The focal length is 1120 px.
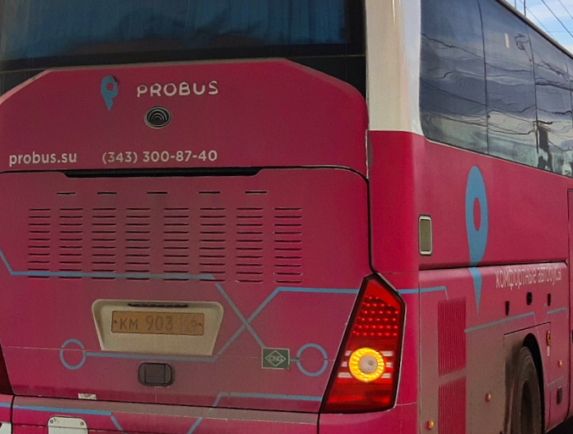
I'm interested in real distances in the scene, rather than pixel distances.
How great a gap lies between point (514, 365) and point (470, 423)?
3.40ft

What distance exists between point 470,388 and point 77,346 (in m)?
2.05

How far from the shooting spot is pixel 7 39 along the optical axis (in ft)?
19.1

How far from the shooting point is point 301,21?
5286 mm

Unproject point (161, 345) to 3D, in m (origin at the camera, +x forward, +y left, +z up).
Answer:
(5.34, 0.59, -0.61)

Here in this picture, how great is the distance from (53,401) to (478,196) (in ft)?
8.27

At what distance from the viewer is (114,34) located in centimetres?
555

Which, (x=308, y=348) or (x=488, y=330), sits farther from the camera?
(x=488, y=330)

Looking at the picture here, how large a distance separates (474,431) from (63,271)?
7.59 feet

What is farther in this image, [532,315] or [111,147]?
[532,315]

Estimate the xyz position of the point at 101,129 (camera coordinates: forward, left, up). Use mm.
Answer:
(5471, 913, 430)

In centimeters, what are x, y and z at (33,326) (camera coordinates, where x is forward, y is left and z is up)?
(558, 126, -55)

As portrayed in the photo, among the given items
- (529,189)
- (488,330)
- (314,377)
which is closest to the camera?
(314,377)

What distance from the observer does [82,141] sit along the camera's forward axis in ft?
18.1

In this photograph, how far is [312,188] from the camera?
5.17m

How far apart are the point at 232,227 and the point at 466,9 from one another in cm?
213

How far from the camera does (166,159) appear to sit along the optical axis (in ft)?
17.6

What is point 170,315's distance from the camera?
534 centimetres

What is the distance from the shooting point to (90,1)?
222 inches

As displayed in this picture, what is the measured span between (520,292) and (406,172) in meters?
2.21

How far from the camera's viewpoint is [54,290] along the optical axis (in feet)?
18.2

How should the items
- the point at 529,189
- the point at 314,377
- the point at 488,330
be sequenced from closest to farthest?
1. the point at 314,377
2. the point at 488,330
3. the point at 529,189

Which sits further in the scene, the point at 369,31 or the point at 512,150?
the point at 512,150
